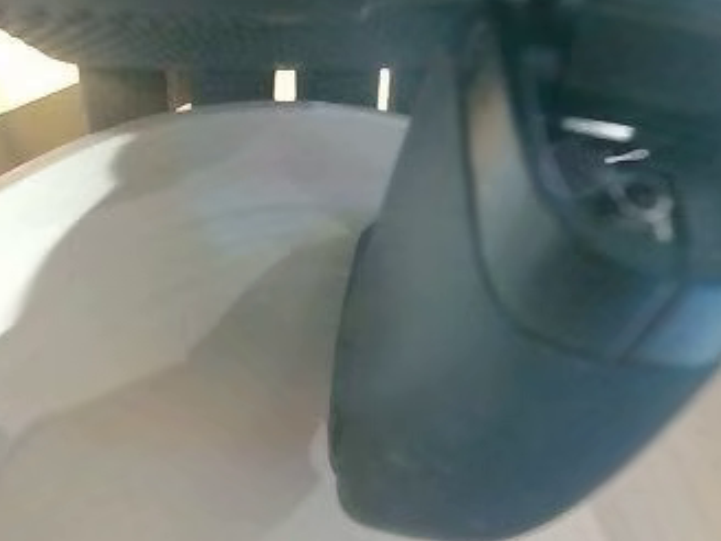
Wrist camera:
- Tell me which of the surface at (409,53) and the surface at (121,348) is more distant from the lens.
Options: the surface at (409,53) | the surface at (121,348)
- the surface at (121,348)
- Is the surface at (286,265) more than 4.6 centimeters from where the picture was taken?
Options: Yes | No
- Yes
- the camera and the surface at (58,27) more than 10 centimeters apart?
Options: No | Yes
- No
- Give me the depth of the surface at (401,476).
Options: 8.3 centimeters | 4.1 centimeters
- 8.3 centimeters
